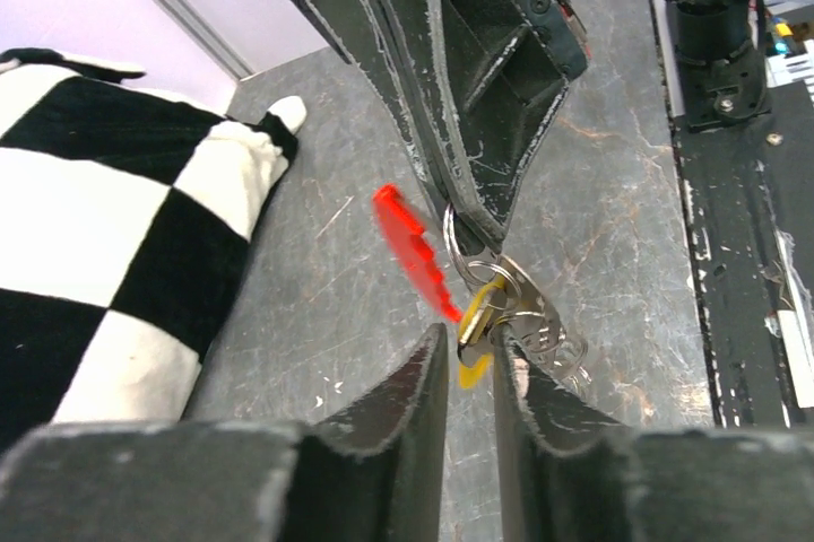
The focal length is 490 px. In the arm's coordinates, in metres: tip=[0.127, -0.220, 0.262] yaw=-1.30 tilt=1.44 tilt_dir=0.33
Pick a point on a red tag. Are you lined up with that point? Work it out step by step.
Red tag: at (403, 230)
Going straight down, the gripper lands at: (620, 464)
Gap right in the picture ≈ -0.019 m
Gap up in the picture ≈ 0.036 m
Picture right, in the arm's axes = (cos(yaw), sin(yaw)) = (cos(-1.30), sin(-1.30)) = (0.267, -0.964)
Picture up, in the arm's axes = (-sin(yaw), cos(yaw)) = (0.964, 0.267)
Move = gap right × picture right + gap up × picture up = -0.019 × (0.267, -0.964) + 0.036 × (0.964, 0.267) = (0.030, 0.028) m
New position = tip + move = (0.127, -0.220) + (0.030, 0.028) = (0.157, -0.192) m
Length of the move = √(0.030² + 0.028²) = 0.041 m
Lined up (within 0.02 m)? 0.041 ≥ 0.02, so no
